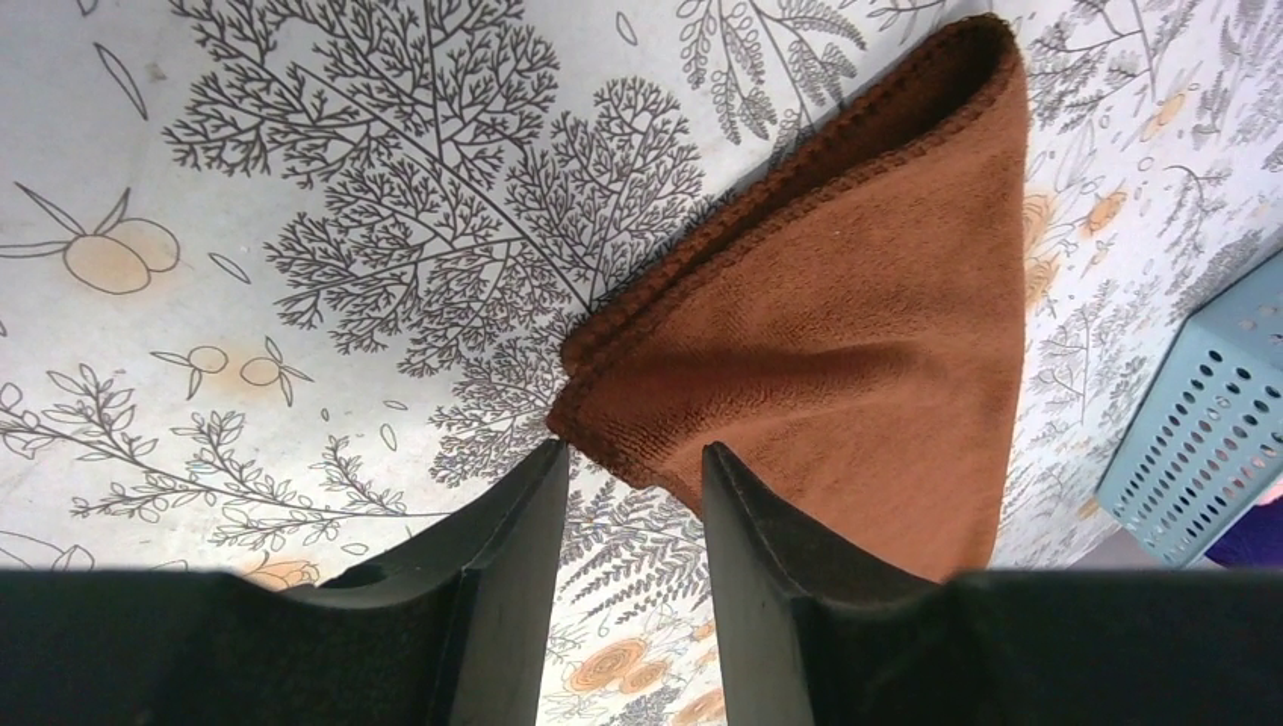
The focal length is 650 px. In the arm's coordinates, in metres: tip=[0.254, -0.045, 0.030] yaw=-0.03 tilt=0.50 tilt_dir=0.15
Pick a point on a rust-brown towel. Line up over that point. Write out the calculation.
Rust-brown towel: pixel (813, 341)
Going straight down, the gripper lands at: (628, 447)
Gap right in the picture ≈ 0.067 m
Gap up in the picture ≈ -0.006 m (measured in the arm's xy plane; from this camera angle, the point appears above the landing spot)
Picture right, in the arm's axes = (cos(yaw), sin(yaw)) = (cos(-0.03), sin(-0.03)) = (1.000, -0.030)
Picture up, in the arm's axes = (-sin(yaw), cos(yaw)) = (0.030, 1.000)
Move = gap right × picture right + gap up × picture up = 0.067 × (1.000, -0.030) + (-0.006) × (0.030, 1.000) = (0.067, -0.008) m
Target = tip + move = (0.254, -0.045) + (0.067, -0.008) = (0.321, -0.053) m
Distance to move = √(0.067² + (-0.008)²) = 0.067 m
Already lined up (within 0.02 m)? 0.067 ≥ 0.02, so no
